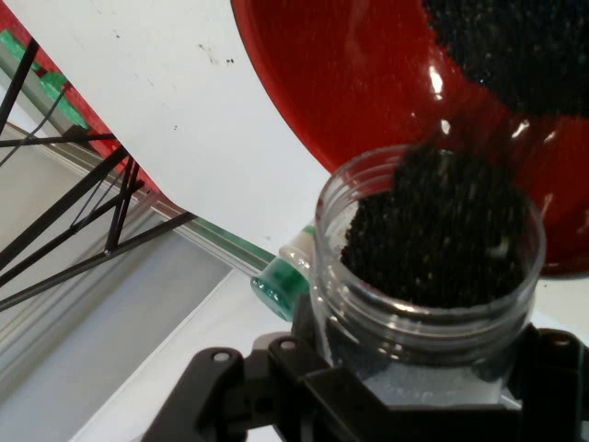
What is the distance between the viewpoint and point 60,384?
1.047 m

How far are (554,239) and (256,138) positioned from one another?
0.958 feet

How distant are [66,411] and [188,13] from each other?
2.766ft

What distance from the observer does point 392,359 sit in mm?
139

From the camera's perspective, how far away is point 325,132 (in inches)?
9.57

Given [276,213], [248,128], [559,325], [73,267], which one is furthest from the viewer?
[73,267]

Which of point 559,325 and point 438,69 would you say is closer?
point 438,69

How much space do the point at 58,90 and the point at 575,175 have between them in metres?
1.133

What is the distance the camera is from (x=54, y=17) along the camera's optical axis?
58.6 cm

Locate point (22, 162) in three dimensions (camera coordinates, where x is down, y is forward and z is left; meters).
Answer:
(-0.204, 1.953, 0.944)

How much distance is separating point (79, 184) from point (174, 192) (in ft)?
0.766

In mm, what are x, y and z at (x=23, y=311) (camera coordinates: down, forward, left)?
(187, 1157, 558)

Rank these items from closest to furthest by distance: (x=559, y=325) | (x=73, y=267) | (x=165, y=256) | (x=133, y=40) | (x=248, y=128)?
(x=559, y=325), (x=248, y=128), (x=133, y=40), (x=73, y=267), (x=165, y=256)

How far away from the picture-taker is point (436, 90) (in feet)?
0.768

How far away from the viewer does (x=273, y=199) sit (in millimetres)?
529

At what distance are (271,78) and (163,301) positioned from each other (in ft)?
2.972

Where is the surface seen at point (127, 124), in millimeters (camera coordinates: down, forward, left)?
(-123, 714, 213)

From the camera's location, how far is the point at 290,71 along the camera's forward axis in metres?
0.228

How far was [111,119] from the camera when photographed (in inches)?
29.64

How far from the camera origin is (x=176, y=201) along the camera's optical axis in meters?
0.861

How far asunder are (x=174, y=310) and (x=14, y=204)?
1002 millimetres

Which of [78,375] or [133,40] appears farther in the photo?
[78,375]

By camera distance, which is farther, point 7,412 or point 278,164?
point 7,412
